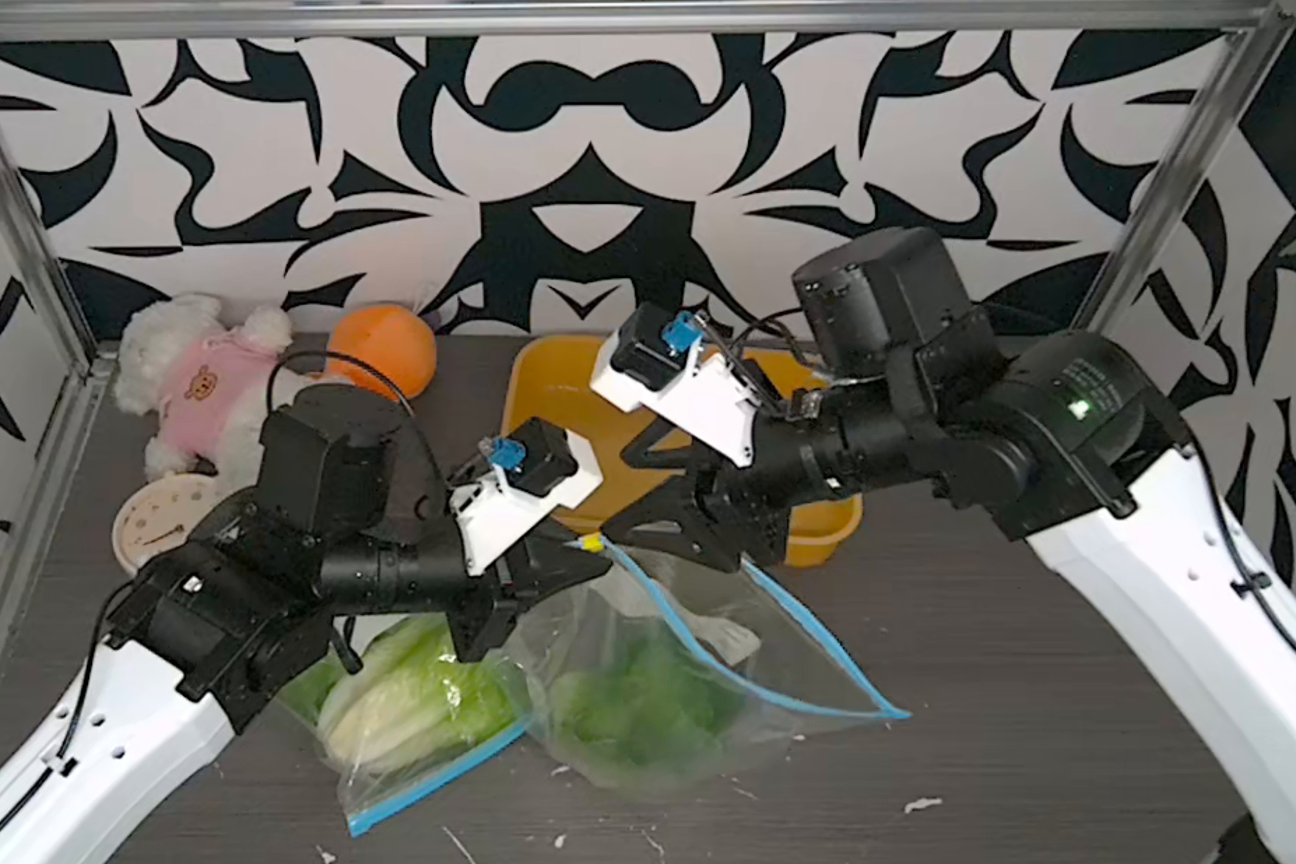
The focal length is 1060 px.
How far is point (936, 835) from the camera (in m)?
0.881
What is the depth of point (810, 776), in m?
0.924
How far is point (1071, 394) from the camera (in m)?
0.438
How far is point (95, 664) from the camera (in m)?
0.464
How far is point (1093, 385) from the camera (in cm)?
44.1
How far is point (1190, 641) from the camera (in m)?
0.430
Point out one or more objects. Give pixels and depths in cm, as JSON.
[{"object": "white plush toy pink shirt", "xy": [183, 362], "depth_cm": 108.8}]
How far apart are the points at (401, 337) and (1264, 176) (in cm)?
84.8
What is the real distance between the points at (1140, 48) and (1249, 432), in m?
0.380
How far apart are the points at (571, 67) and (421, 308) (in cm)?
30.8
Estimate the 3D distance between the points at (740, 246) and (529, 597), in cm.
71.3
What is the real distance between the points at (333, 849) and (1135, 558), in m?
0.667
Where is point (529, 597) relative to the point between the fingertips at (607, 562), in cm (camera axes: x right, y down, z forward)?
-4.8, 1.1, -8.1
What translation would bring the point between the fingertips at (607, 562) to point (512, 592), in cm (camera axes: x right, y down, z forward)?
-5.7, 0.7, -8.5
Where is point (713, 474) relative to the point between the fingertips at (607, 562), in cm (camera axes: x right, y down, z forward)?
4.8, -5.7, -10.5
